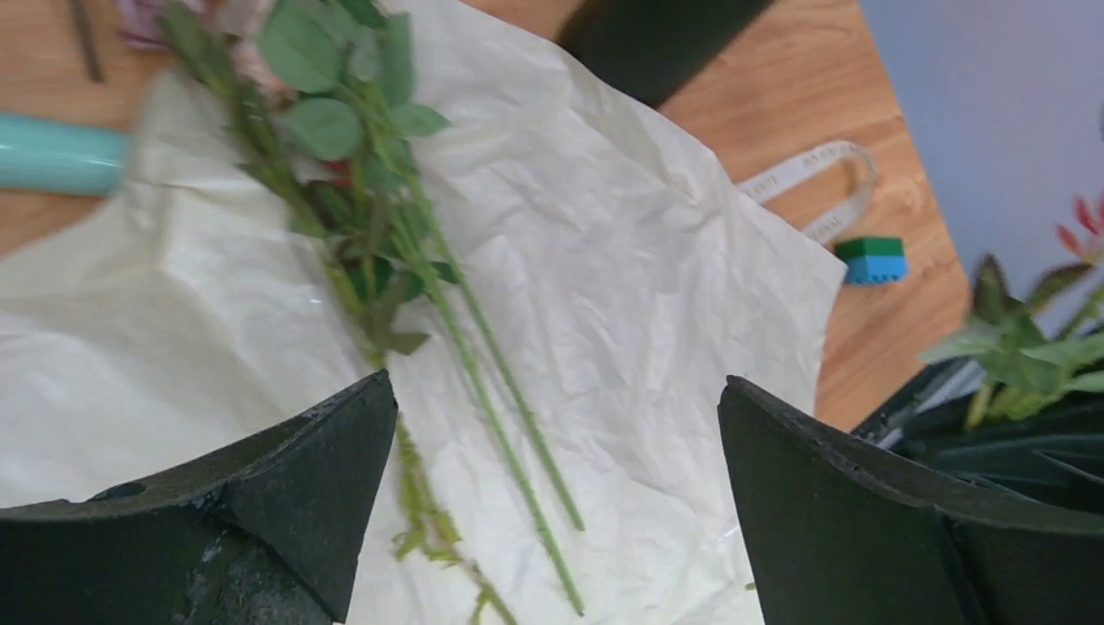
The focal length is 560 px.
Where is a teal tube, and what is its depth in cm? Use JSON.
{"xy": [59, 156], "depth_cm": 25.6}
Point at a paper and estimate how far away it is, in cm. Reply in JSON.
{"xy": [654, 289], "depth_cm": 42.9}
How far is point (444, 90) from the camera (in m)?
0.384
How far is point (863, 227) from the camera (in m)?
0.584
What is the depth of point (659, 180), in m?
0.444
